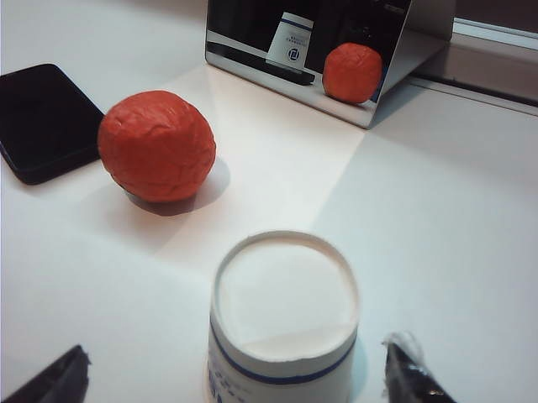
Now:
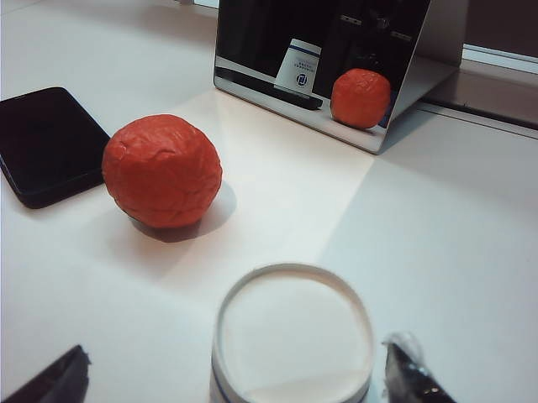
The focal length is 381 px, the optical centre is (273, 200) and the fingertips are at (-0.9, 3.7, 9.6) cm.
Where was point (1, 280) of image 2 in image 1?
[2, 253]
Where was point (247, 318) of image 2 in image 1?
[242, 281]
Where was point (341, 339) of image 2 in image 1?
[330, 298]
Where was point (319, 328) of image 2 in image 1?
[309, 289]
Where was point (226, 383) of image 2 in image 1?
[224, 338]
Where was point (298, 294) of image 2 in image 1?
[290, 258]
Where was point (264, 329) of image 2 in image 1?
[258, 290]
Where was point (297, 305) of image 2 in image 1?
[289, 268]
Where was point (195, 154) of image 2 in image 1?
[189, 129]
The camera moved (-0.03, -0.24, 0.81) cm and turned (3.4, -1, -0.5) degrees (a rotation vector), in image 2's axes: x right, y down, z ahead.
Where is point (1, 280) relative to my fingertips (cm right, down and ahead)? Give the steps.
Match in image 1: (2, 253)
Lens distortion: small
Corrected for the turn = (2, 253) rotated by (-3.4, 1, 0.5) degrees = (9, 273)
Disparity in x = 9 − 1 = 8 px, too small to triangulate
Depth ≈ 23.4 cm
Right of the camera = (x − centre x) × depth ÷ focal length = (1 − 273) × 23.4 ÷ 381 = -16.7 cm
Down from the camera = (y − centre y) × depth ÷ focal length = (280 − 200) × 23.4 ÷ 381 = 4.9 cm
From the fingertips = (right, down, depth) − fingertips = (-16.7, 4.9, 23.4) − (-0.9, 3.7, 9.6) = (-15.8, 1.2, 13.8) cm
Would closing now pinch that exact spot? no
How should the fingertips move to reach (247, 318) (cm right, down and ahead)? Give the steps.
Match in image 1: (242, 281)
Lens distortion: small
Corrected for the turn = (242, 281) rotated by (-3.4, 1, 0.5) degrees = (247, 305)
Disparity in y = 305 − 318 = -13 px
Pixels from centre = 305 − 200 = 105 px
Depth = (focal length × move down − pixels from centre × move ahead) ÷ disparity = (381 × (-0.24) − 105 × 0.81) ÷ (-13) = (-91.44 − 85.05) ÷ (-13) = -176.49 ÷ (-13) = 13.6 cm
Right of the camera = (x − centre x) × depth ÷ focal length = (247 − 273) × 13.6 ÷ 381 = -0.9 cm
Down from the camera = (y − centre y) × depth ÷ focal length = (318 − 200) × 13.6 ÷ 381 = 4.2 cm
From the fingertips = (right, down, depth) − fingertips = (-0.9, 4.2, 13.6) − (-0.9, 3.7, 9.6) = (0.0, 0.5, 4.0) cm
Would closing now pinch that exact spot? no
